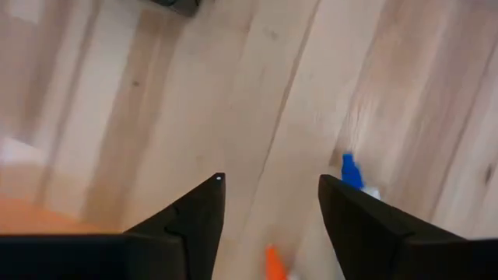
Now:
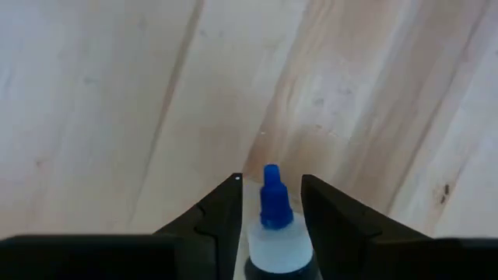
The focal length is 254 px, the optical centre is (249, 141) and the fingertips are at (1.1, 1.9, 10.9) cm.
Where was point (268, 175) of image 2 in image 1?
[347, 162]
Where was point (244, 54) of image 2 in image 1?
[327, 87]
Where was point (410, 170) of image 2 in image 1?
[455, 157]
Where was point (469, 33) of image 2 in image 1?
[487, 58]
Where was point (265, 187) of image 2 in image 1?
[343, 169]
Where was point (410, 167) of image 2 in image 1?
[455, 155]
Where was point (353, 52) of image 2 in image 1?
[401, 80]
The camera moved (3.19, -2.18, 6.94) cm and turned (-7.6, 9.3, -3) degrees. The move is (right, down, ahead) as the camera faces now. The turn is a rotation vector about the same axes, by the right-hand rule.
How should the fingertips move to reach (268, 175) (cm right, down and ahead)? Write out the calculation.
Match in image 1: (347, 162)
Lens distortion: small
Without the rotation = (347, 162) rotated by (7.6, -9.3, 3) degrees = (301, 132)
Parallax in y = 132 - 175 = -43 px
Pixels from centre = 132 - 141 = -9 px
Depth = (focal length * move down - pixels from centre * move ahead) / parallax = (254 * (-2.18) - (-9) * 6.94) / (-43) = (-553.72 - (-62.46)) / (-43) = -491.26 / (-43) = 11.4 cm
Right of the camera = (x - centre x) * depth / focal length = (268 - 249) * 11.4 / 254 = 0.9 cm
Down from the camera = (y - centre y) * depth / focal length = (175 - 141) * 11.4 / 254 = 1.5 cm
Offset = (right, down, depth) - fingertips = (0.9, 1.5, 11.4) - (1.1, 1.9, 10.9) = (-0.2, -0.4, 0.5) cm
If I closed now, would that point be between the fingertips? maybe
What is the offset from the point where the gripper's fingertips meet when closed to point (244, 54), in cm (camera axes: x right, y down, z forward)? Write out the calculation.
Match in image 1: (327, 87)
Lens distortion: small
Without the rotation = (327, 87) rotated by (7.6, -9.3, 3) degrees = (289, 56)
Parallax in x = 289 - 244 = 45 px
Pixels from centre = 289 - 249 = 40 px
Depth = (focal length * move right - pixels from centre * move ahead) / parallax = (254 * 3.19 - 40 * 6.94) / 45 = (810.26 - 277.6) / 45 = 532.66 / 45 = 11.8 cm
Right of the camera = (x - centre x) * depth / focal length = (244 - 249) * 11.8 / 254 = -0.2 cm
Down from the camera = (y - centre y) * depth / focal length = (54 - 141) * 11.8 / 254 = -4.0 cm
Offset = (right, down, depth) - fingertips = (-0.2, -4.0, 11.8) - (1.1, 1.9, 10.9) = (-1.3, -5.9, 0.9) cm
If I closed now, would that point be between the fingertips? no
